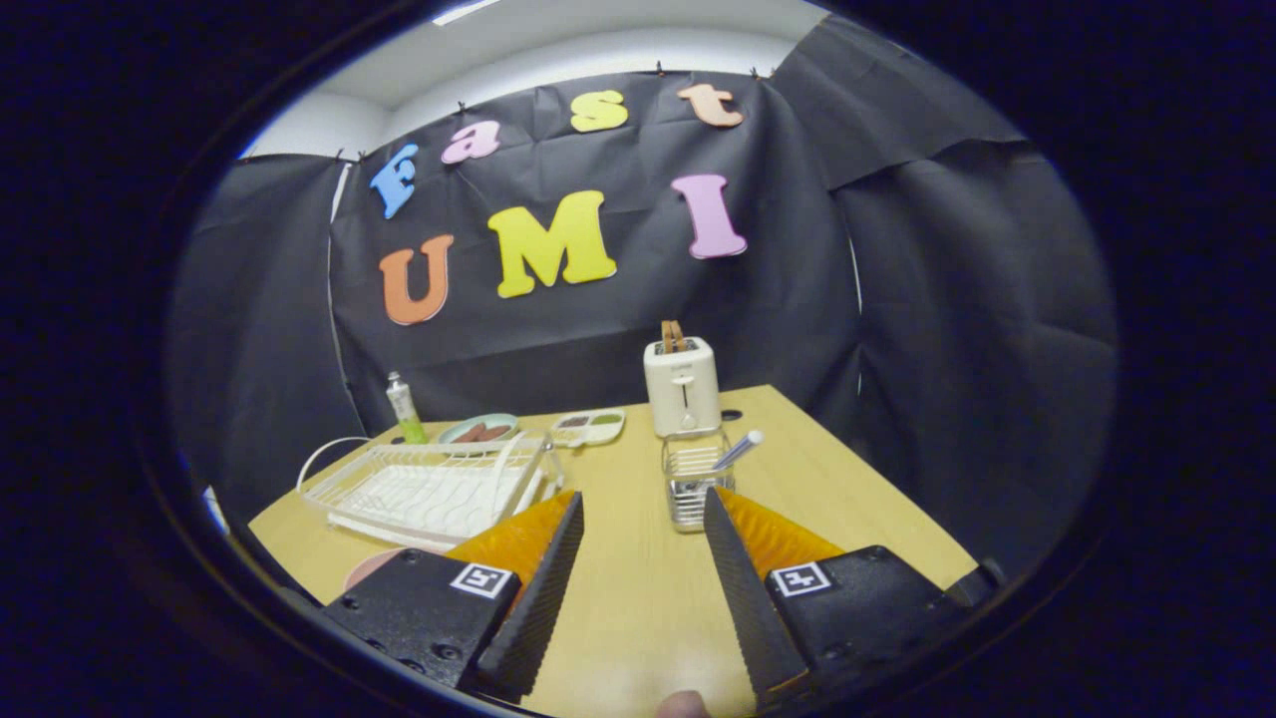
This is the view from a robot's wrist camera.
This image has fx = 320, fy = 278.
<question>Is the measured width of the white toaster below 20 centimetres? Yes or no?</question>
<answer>yes</answer>
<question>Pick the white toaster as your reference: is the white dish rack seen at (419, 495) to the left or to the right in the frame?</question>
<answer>left</answer>
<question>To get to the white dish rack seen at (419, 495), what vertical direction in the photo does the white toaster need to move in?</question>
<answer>down</answer>
